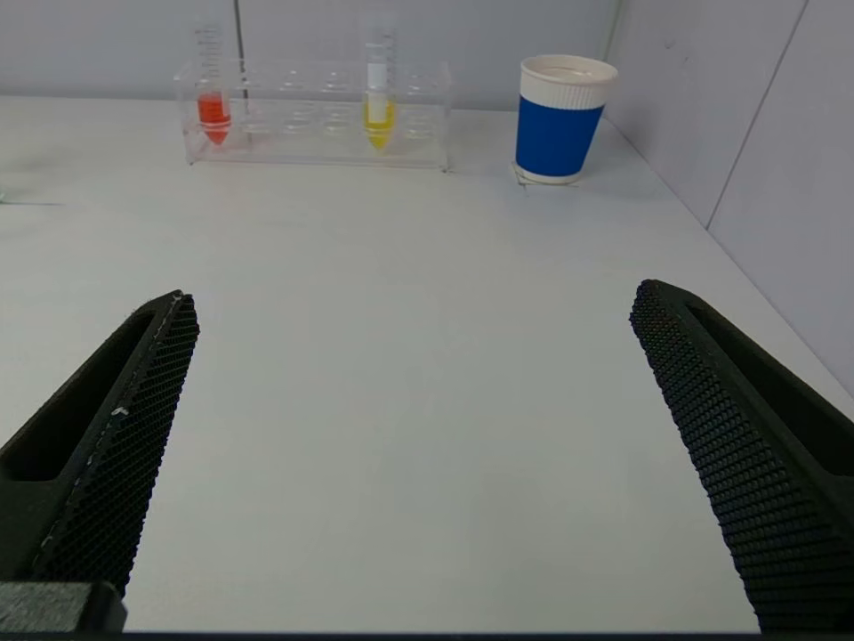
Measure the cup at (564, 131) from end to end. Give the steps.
Real size ≈ 11.1 cm
Edges: (562, 183), (569, 55)
Size in pixels = √((569 - 562)² + (183 - 55)²) = 128 px
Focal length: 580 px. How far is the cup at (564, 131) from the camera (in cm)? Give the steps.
Depth = focal length × real size / size in pixels = 580 × 11.1 / 128 = 50.3 cm
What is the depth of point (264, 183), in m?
0.493
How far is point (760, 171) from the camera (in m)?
0.390
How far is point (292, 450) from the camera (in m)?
0.272
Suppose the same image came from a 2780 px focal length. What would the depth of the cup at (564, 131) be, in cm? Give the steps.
Depth = focal length × real size / size in pixels = 2780 × 11.1 / 128 = 241.1 cm
